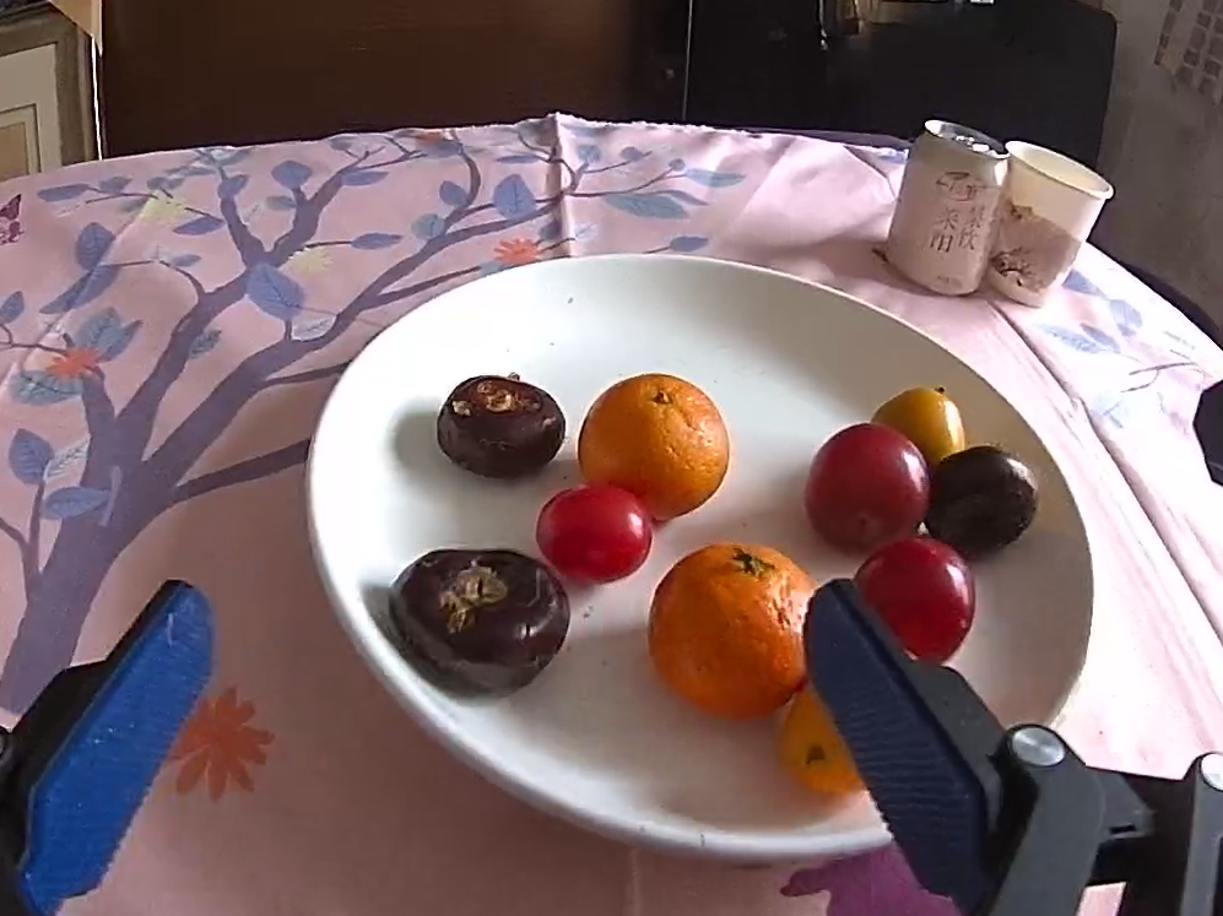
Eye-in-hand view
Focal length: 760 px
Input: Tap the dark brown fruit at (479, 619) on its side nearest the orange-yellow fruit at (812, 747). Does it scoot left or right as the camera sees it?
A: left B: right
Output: A
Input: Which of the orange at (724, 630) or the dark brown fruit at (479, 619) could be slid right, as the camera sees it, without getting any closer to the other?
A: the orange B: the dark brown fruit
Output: A
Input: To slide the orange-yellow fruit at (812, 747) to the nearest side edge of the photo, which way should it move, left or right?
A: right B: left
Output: A
